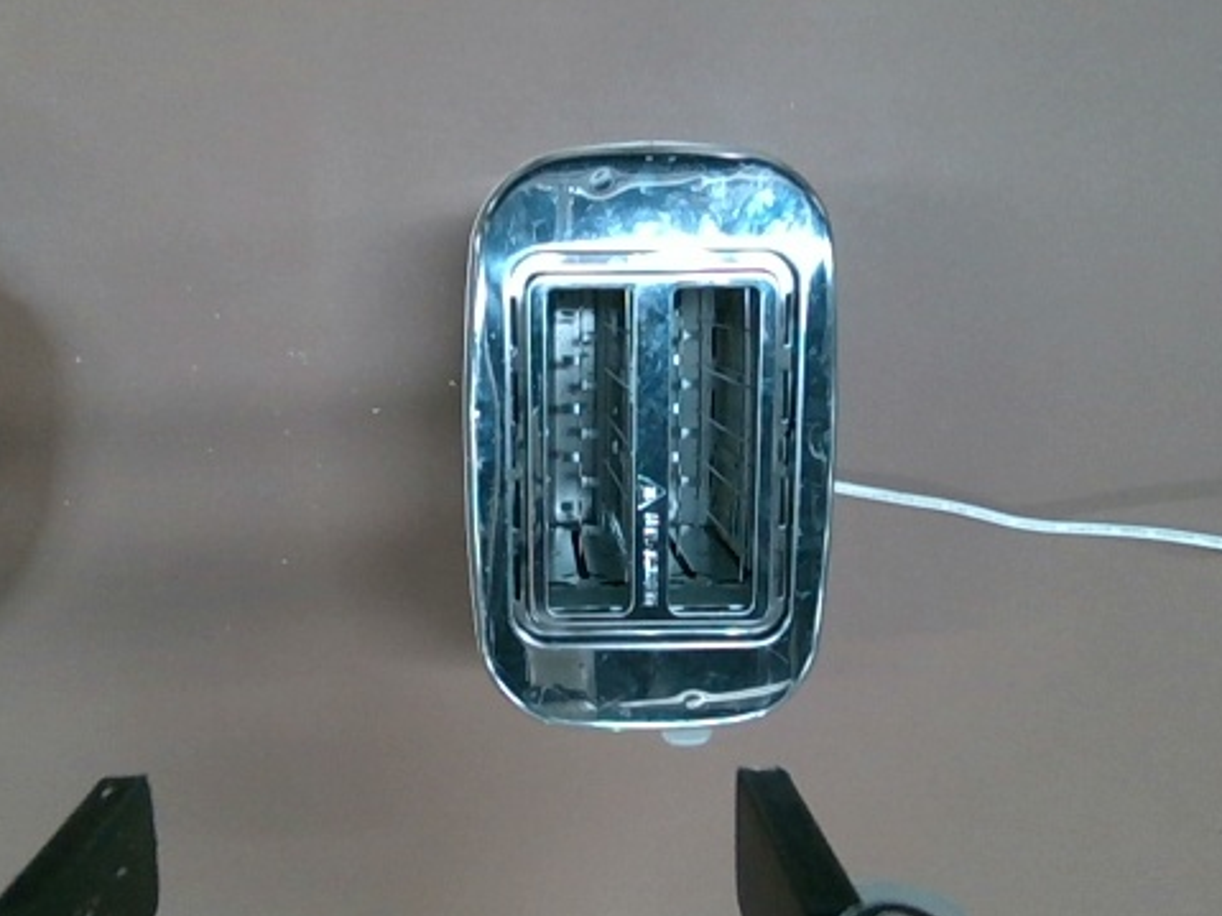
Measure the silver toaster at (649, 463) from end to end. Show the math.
True size ≈ 24.3 cm
Edge pixels: (649, 146), (649, 725)
Apparent size = 725 - 146 = 579 px
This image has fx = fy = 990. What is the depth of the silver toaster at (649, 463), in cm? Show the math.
Distance from the camera = focal length * true size / apparent size = 990 * 24.3 / 579 = 41.5 cm
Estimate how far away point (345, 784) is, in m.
0.623
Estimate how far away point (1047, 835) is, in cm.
62.1
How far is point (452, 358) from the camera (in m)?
0.585
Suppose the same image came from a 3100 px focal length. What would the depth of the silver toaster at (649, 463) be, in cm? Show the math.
Distance from the camera = focal length * true size / apparent size = 3100 * 24.3 / 579 = 130.1 cm
